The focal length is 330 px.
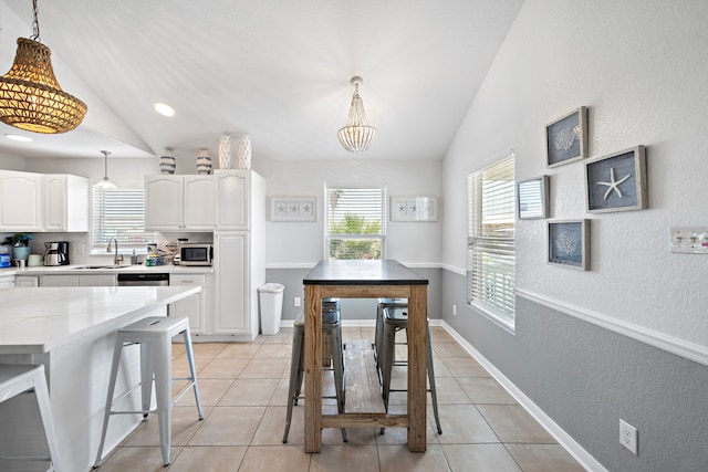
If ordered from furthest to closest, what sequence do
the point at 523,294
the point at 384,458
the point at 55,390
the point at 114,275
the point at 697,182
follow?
the point at 114,275, the point at 523,294, the point at 384,458, the point at 55,390, the point at 697,182

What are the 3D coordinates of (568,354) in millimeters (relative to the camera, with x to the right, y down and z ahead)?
(1239, 685, 1918)

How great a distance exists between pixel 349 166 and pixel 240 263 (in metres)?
1.88

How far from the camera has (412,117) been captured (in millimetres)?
3623

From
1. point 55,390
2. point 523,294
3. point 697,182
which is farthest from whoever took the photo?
point 523,294

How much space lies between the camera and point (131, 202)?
14.6ft

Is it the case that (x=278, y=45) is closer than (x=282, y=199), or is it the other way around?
(x=278, y=45)

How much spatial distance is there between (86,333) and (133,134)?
3321mm

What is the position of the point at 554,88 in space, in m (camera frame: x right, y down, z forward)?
(1.23, -0.90, 2.03)

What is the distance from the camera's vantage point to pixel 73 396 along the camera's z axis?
1665 mm

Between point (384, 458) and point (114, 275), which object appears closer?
point (384, 458)

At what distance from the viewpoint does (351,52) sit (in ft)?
9.07

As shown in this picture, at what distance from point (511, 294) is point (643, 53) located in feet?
5.89

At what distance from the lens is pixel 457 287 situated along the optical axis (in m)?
3.88

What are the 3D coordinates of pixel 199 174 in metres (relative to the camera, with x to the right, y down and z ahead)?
(-1.91, -0.77, 4.10)

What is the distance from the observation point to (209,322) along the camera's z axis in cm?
384

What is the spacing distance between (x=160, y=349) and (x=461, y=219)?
3068 mm

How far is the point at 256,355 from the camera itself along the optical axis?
11.4ft

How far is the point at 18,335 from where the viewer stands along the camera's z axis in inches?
51.3

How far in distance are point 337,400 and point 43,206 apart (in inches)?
176

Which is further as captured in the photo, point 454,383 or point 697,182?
point 454,383

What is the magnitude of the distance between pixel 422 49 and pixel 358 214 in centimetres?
224

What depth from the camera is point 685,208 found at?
1.26 m
